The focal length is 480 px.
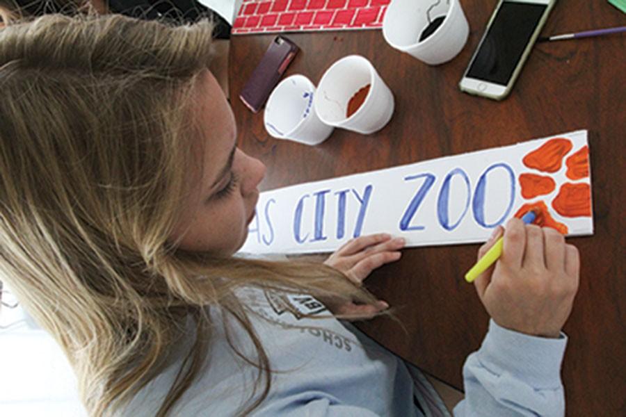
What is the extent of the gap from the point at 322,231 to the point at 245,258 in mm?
127

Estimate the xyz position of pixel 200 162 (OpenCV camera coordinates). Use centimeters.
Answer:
(-10, -4, 44)

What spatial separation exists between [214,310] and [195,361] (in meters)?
0.08

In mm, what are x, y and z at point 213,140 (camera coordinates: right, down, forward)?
(-93, -65, 453)

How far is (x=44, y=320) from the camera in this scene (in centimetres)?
49

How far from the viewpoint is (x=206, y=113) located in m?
0.45

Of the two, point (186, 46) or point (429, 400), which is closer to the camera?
point (186, 46)

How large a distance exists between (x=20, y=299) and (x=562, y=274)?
1.70 feet

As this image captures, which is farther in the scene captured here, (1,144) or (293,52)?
(293,52)

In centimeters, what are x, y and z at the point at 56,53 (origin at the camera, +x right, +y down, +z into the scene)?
(-22, -13, 41)

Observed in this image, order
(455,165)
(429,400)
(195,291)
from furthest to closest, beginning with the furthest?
1. (429,400)
2. (455,165)
3. (195,291)

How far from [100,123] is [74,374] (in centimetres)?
31

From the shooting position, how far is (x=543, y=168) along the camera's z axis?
48 cm

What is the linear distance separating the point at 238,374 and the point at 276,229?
27 centimetres

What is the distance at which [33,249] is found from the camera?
422 mm

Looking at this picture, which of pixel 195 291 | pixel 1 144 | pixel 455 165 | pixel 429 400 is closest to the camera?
pixel 1 144

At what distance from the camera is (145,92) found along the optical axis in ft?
1.39

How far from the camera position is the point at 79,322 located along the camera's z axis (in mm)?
467

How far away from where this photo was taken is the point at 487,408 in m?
0.46

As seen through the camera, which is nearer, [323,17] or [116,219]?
[116,219]

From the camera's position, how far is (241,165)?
54cm

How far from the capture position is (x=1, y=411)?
1.05 meters

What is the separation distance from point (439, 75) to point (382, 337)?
317 mm
